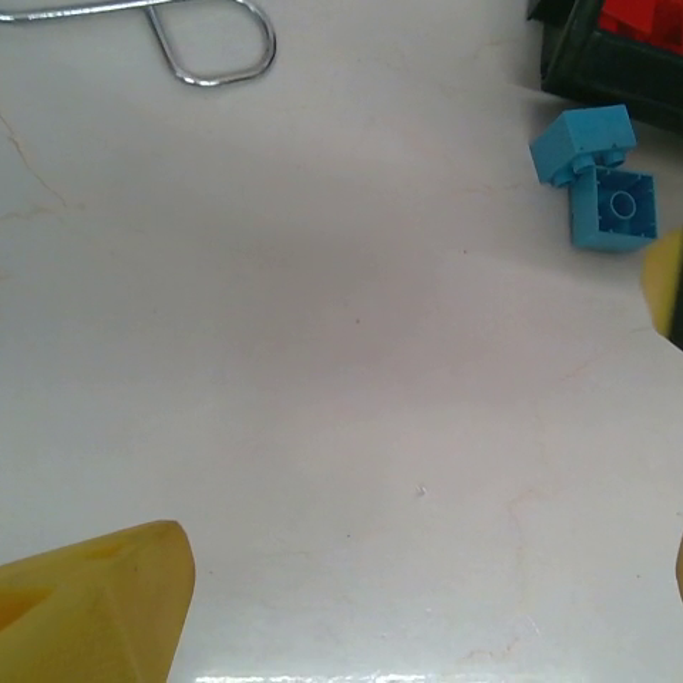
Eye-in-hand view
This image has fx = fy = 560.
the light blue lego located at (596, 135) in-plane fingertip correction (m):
right 0.07 and up 0.05
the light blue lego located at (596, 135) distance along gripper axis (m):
0.18
